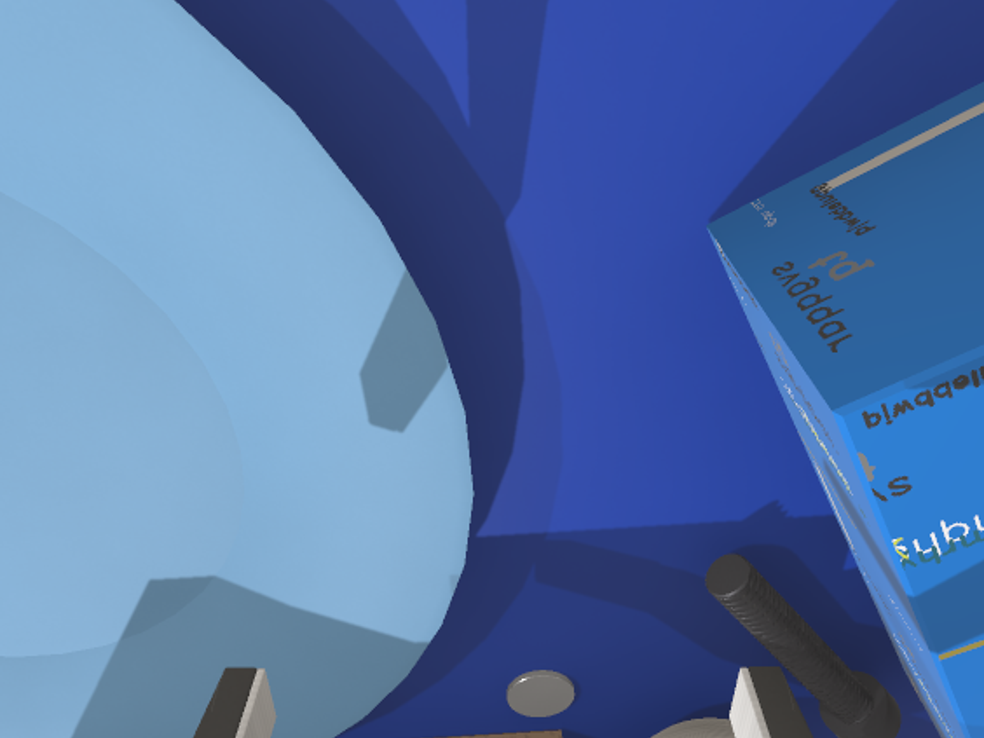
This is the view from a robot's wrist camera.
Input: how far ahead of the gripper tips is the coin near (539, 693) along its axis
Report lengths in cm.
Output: roughly 5.4 cm
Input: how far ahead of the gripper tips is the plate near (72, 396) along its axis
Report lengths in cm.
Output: roughly 4.4 cm
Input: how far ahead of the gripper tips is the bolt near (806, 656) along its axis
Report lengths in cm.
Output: roughly 4.3 cm
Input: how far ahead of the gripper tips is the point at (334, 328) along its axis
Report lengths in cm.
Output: roughly 3.6 cm
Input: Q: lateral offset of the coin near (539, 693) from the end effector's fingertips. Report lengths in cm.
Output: right by 1.1 cm
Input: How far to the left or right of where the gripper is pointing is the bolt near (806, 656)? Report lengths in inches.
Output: right by 3.0 in
